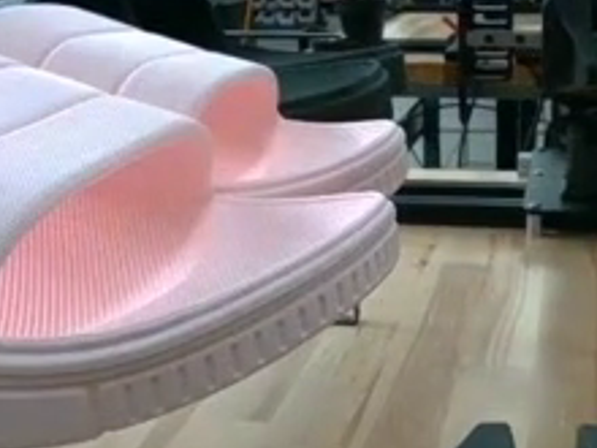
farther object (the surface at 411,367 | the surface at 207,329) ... The surface at 411,367.
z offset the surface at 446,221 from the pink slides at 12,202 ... 60.0cm.
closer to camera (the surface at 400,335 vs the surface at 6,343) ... The surface at 6,343.
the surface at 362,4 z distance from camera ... 208.3cm.
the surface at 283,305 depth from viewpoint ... 18.1cm.
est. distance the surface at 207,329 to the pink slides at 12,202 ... 4.3cm.
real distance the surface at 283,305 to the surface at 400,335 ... 39.3cm.
